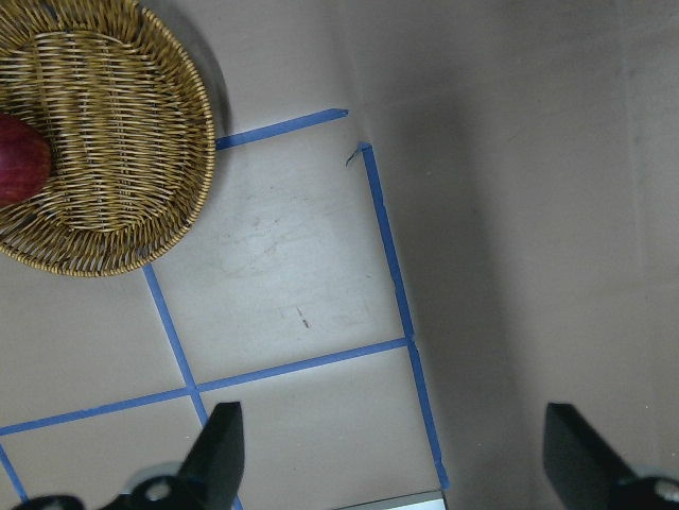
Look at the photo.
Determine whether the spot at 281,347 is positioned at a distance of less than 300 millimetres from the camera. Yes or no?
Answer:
No.
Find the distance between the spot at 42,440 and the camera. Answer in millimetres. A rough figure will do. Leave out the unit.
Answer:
534
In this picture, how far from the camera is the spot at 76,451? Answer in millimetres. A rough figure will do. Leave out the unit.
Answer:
538
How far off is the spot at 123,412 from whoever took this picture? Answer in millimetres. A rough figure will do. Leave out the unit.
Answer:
525
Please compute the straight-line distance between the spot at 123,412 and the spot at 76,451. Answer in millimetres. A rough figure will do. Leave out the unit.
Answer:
75
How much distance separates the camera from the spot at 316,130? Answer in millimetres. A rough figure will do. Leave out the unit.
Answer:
449
